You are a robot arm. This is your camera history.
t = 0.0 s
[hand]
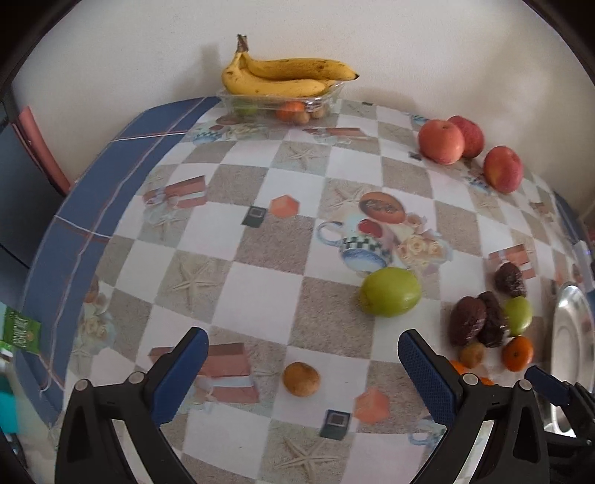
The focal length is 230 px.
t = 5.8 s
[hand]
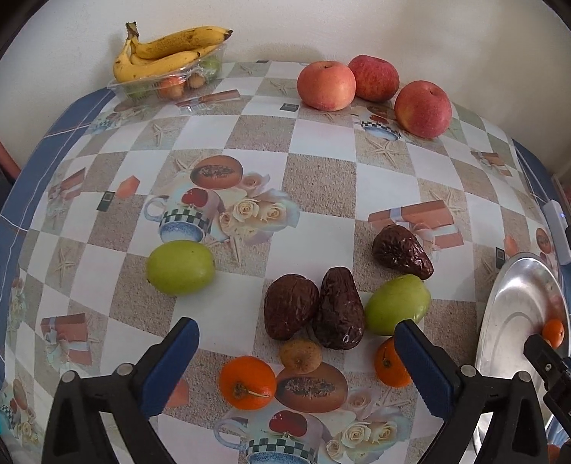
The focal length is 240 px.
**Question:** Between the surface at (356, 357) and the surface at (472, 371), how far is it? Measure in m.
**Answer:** 0.104 meters.

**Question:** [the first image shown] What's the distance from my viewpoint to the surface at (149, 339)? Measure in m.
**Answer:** 0.168 meters.

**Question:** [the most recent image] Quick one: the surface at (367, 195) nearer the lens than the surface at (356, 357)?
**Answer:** No.

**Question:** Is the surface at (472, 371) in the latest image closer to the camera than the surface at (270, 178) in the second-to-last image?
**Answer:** Yes.

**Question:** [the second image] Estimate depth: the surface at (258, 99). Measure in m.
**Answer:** 0.279 meters.

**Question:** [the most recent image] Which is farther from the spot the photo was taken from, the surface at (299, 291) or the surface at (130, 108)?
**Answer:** The surface at (130, 108).

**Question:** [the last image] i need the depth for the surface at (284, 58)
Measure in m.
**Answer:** 0.340 meters.

